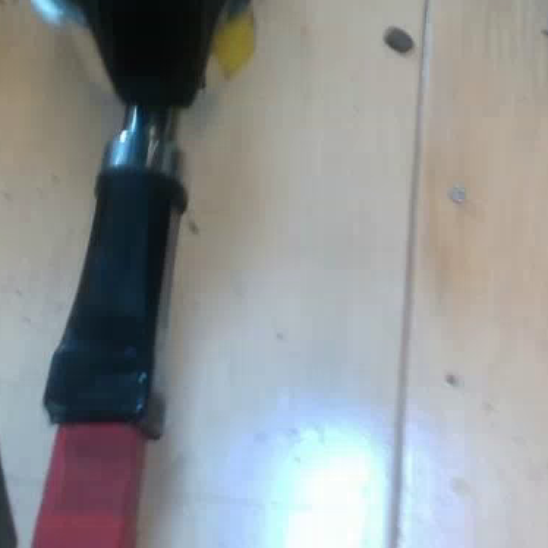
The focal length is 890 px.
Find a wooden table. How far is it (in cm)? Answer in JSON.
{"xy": [541, 261], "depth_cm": 32.7}
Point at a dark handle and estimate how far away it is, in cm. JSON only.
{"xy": [125, 292], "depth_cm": 23.9}
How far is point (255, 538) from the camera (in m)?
0.292
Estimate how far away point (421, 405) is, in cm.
30.8
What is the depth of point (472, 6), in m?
0.368
